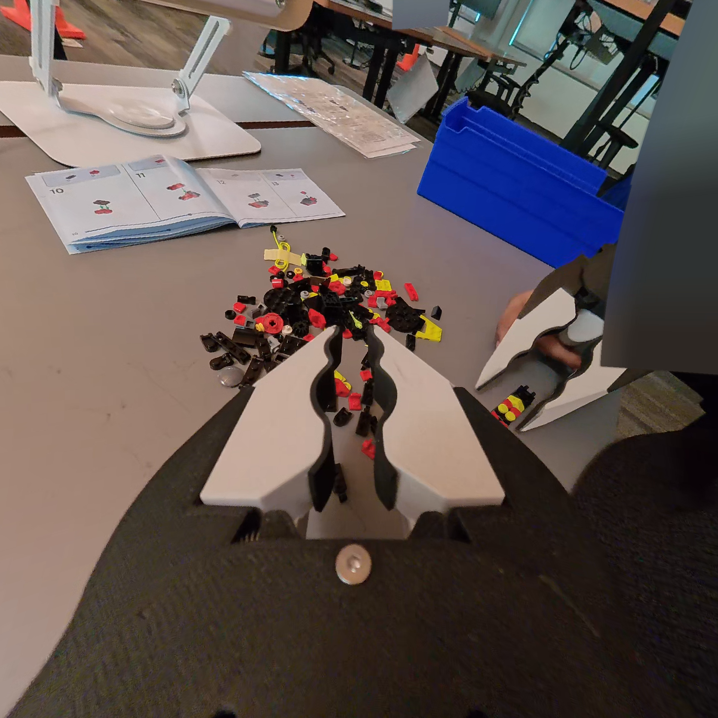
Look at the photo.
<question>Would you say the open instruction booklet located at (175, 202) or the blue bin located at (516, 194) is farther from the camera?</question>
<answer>blue bin</answer>
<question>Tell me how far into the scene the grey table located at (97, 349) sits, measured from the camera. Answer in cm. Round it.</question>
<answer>19</answer>
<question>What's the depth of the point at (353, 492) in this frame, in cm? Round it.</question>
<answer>18</answer>
